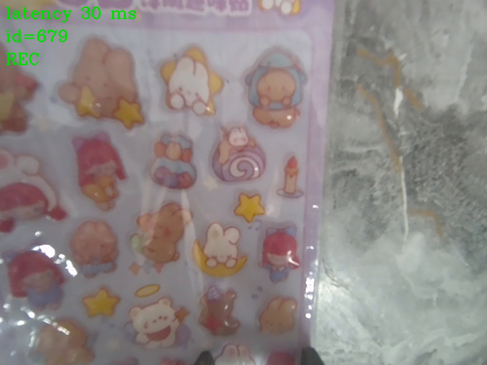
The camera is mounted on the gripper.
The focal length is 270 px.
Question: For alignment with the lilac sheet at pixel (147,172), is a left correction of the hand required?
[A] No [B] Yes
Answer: [B] Yes

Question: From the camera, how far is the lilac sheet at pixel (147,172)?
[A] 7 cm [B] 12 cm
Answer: [A] 7 cm

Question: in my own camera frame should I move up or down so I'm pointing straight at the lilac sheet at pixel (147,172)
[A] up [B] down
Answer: [A] up

